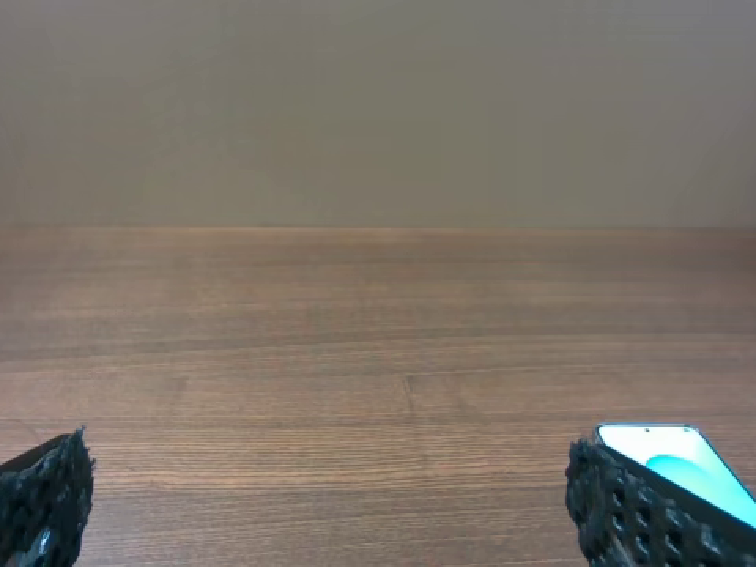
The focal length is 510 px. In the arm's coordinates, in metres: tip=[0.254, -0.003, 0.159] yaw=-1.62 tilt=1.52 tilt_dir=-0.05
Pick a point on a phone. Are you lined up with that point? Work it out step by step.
Phone: at (671, 448)
Going straight down, the gripper lands: below the picture
Error right in the picture ≈ 0.211 m
Error up in the picture ≈ 0.160 m
Picture right, in the arm's axes = (cos(yaw), sin(yaw)) = (cos(-1.62), sin(-1.62)) = (-0.049, -0.999)
Picture up, in the arm's axes = (-sin(yaw), cos(yaw)) = (0.999, -0.049)
Move = error right · picture right + error up · picture up = 0.211 · (-0.049, -0.999) + 0.160 · (0.999, -0.049) = (0.150, -0.219) m
Target = tip + move = (0.254, -0.003) + (0.150, -0.219) = (0.404, -0.222) m
Length of the move = √(0.150² + (-0.219)²) = 0.265 m
Lined up (within 0.02 m)? 0.265 ≥ 0.02, so no
